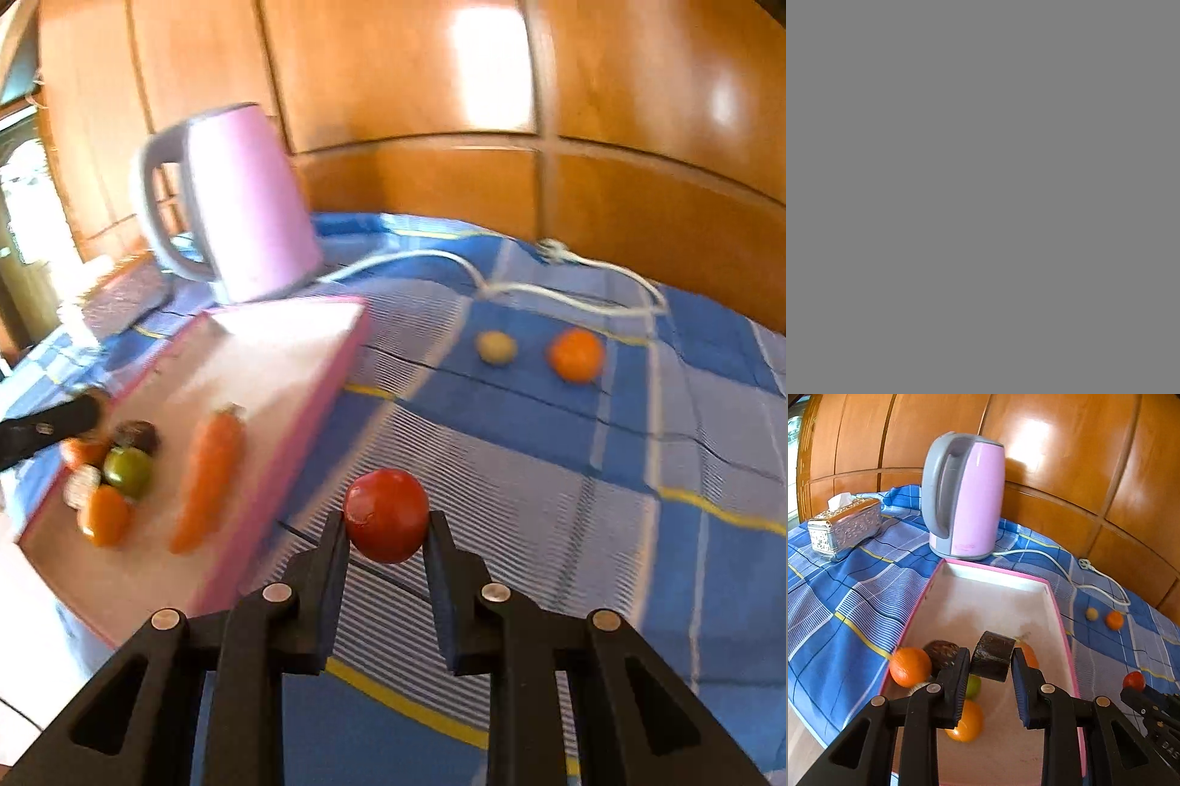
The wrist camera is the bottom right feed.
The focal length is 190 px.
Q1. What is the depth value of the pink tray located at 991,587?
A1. Around 310 mm.

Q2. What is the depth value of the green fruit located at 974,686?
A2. Around 152 mm.

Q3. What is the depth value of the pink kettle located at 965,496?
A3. Around 283 mm.

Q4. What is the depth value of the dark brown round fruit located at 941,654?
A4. Around 173 mm.

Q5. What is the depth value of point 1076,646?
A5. Around 249 mm.

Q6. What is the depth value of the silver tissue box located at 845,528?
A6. Around 292 mm.

